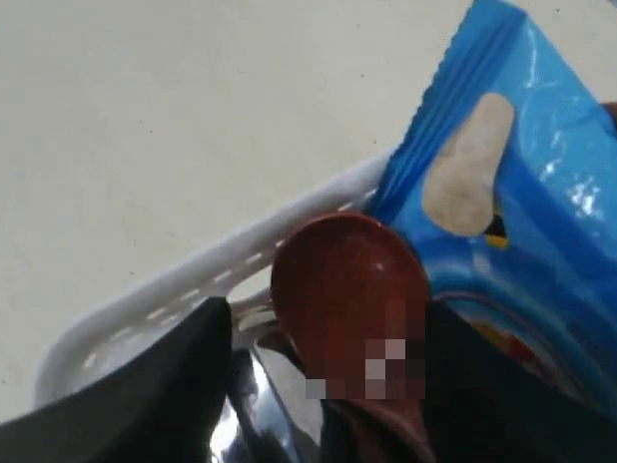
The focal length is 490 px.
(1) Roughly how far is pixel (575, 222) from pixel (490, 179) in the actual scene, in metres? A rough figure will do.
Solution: 0.02 m
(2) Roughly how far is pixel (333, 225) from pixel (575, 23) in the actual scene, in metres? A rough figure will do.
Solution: 0.20 m
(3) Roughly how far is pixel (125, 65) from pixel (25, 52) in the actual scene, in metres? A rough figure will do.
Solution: 0.06 m
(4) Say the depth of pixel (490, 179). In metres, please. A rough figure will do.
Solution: 0.10 m
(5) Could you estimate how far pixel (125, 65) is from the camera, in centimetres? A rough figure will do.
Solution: 25 cm
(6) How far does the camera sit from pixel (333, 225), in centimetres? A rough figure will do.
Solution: 12 cm
